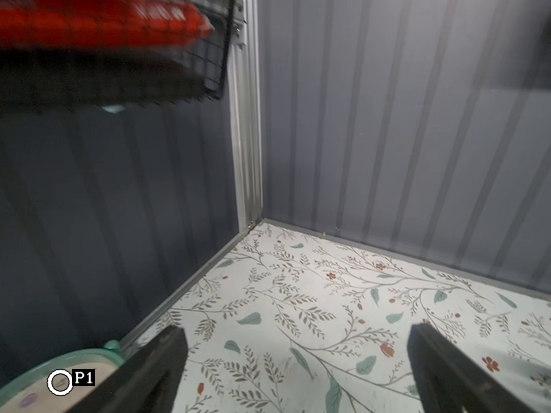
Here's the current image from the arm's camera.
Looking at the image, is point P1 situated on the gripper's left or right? left
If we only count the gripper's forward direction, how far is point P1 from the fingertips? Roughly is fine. 6 cm
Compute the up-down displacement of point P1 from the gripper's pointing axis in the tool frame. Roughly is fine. down: 15 cm
